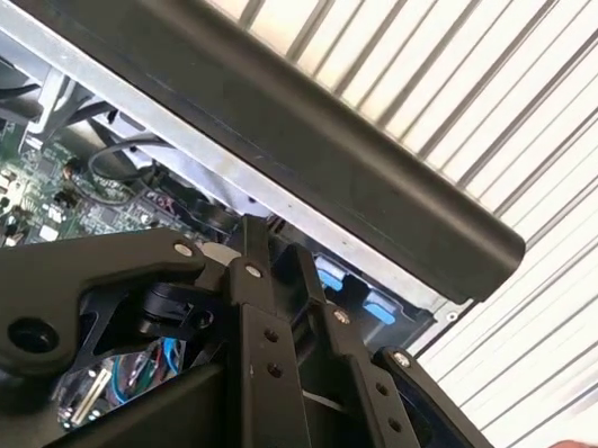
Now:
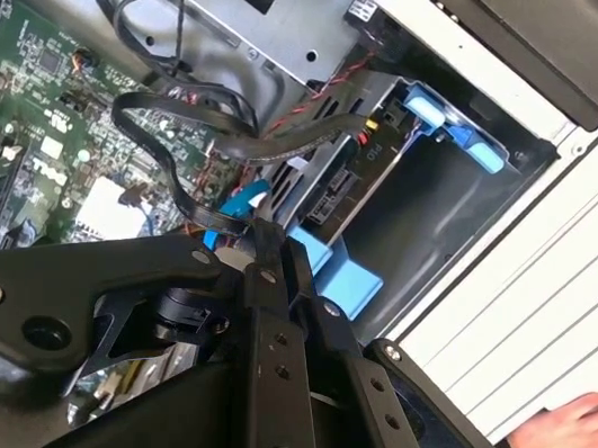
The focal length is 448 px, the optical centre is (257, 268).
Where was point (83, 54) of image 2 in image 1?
[74, 165]
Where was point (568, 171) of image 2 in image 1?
[447, 330]
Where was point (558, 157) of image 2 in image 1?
[435, 320]
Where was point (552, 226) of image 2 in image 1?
[503, 309]
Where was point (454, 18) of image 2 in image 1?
[336, 223]
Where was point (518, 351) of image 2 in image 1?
[477, 415]
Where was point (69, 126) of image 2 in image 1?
[63, 218]
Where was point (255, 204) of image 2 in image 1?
hidden
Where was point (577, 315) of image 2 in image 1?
[531, 386]
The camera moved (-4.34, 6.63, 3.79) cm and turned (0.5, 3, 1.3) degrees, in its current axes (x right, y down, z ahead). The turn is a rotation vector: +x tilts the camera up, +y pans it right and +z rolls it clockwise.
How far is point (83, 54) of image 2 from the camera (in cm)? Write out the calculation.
In image 1: (74, 165)
Lens distortion: small
With the camera's turn undone = (74, 165) rotated by (-0.5, -3, -1.3) degrees = (44, 171)
Shift in y = 171 − 54 = 117 px
Pixels from centre = 171 − 268 = -97 px
Depth = (focal length × move down − pixels from centre × move ahead) / shift = (448 × 6.63 − (-97) × 3.79) / 117 = (2970.24 − (-367.63)) / 117 = 3337.87 / 117 = 28.5 cm
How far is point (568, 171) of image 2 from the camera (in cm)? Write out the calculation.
In image 1: (447, 330)
Lens distortion: small
With the camera's turn undone = (447, 330) rotated by (-0.5, -3, -1.3) degrees = (421, 329)
Shift in y = 329 − 171 = 158 px
Pixels from centre = 329 − 268 = 61 px
Depth = (focal length × move down − pixels from centre × move ahead) / shift = (448 × 6.63 − 61 × 3.79) / 158 = (2970.24 − 231.19) / 158 = 2739.05 / 158 = 17.3 cm
